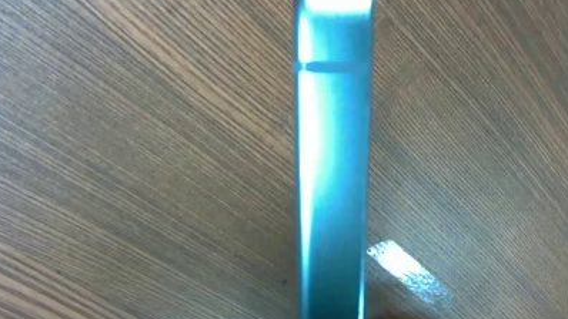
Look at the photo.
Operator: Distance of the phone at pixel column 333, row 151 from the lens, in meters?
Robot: Around 0.057 meters
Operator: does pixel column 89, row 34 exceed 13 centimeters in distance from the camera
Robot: Yep
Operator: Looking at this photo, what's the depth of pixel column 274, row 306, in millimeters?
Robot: Around 293 millimeters
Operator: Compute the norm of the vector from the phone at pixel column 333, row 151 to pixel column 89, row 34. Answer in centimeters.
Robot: Around 19.9 centimeters
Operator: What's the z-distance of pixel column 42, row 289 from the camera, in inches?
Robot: Around 10.2 inches
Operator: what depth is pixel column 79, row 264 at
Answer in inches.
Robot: Around 10.2 inches
